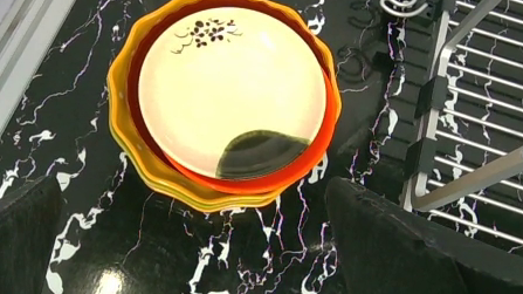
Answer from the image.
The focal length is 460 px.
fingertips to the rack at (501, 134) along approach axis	20.5 centimeters
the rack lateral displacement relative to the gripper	right by 29.3 centimeters
